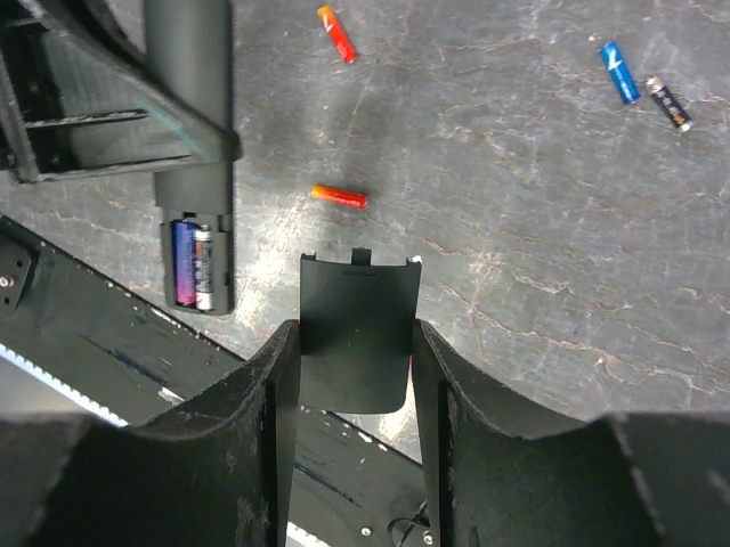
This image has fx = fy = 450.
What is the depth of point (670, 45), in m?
0.293
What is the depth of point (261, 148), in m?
0.353
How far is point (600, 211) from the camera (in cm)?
31.8
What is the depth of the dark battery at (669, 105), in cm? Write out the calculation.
True span ~ 4.3 cm
Edges: (648, 78), (688, 129)
Span in the image = sqrt((688 - 648)**2 + (129 - 78)**2) = 65 px
Depth = focal length * true span / span in the image = 450 * 4.3 / 65 = 29.8 cm
